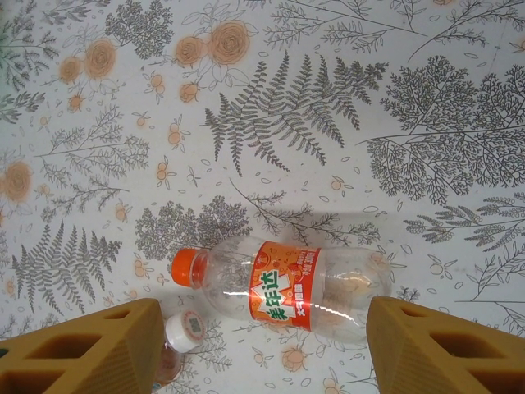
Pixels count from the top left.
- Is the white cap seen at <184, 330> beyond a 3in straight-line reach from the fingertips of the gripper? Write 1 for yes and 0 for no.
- 1
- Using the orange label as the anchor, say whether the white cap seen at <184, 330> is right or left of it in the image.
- Left
